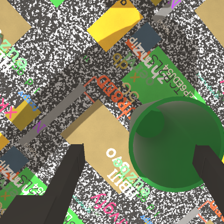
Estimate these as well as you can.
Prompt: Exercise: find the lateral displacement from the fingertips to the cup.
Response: Right: 4.0 cm.

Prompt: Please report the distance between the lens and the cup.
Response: 18.1 cm.

